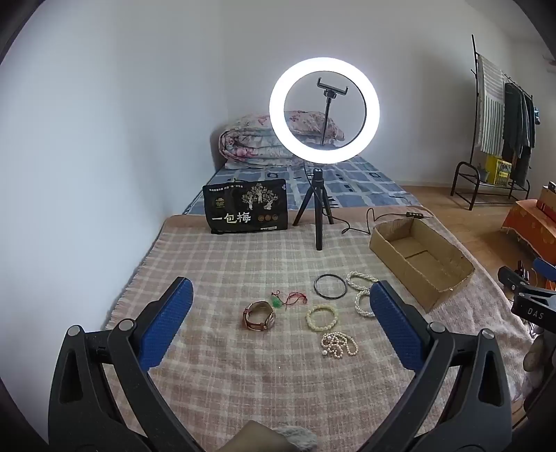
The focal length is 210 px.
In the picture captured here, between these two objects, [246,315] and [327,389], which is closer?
[327,389]

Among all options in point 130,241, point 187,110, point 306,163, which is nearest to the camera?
point 130,241

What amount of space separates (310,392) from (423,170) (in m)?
2.171

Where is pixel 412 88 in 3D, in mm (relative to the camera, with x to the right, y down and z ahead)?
(1176, -1163, 1352)

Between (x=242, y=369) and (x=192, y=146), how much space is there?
91.0cm

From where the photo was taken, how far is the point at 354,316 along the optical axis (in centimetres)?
35.3

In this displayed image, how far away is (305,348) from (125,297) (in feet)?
1.315

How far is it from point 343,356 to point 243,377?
0.537 feet

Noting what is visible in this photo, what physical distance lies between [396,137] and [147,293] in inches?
79.54

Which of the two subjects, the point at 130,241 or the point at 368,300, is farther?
the point at 130,241

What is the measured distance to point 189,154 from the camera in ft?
2.831

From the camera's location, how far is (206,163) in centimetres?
108.9

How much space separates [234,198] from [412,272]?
48.2cm

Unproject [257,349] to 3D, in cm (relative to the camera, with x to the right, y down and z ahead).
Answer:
(-3.6, 21.4, 30.6)

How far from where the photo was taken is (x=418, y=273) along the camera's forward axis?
0.347m

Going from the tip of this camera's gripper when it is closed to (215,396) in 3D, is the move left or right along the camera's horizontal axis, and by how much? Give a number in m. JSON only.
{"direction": "left", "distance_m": 0.094}

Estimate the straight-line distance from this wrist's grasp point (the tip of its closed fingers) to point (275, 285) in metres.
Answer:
0.324

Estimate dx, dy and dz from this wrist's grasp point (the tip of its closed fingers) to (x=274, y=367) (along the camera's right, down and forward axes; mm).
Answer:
(-7, 195, 146)

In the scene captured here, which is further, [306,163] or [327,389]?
[306,163]

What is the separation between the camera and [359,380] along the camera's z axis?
0.793ft

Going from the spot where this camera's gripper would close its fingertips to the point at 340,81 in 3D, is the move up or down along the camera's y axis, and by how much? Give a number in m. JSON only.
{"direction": "up", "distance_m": 0.347}

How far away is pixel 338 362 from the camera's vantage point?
0.905 feet

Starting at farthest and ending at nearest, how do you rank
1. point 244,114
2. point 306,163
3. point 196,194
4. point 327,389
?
point 244,114 → point 306,163 → point 196,194 → point 327,389

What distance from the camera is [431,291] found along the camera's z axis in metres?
0.312

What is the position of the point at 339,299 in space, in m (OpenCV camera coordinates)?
(0.119, 0.159, 0.393)

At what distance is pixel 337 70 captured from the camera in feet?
1.211

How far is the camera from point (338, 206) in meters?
0.788
